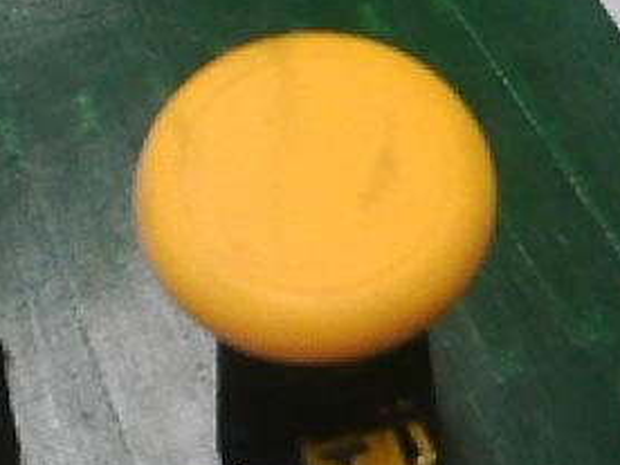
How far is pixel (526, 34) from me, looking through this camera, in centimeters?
Close to 21.5 cm.

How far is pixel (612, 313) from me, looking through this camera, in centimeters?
Close to 18.8 cm.

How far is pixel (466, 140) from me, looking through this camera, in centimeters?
Close to 12.3 cm.

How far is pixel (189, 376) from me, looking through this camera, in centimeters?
Close to 18.5 cm.

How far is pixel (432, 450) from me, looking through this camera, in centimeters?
Close to 17.1 cm.

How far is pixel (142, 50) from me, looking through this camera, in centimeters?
Close to 21.5 cm.

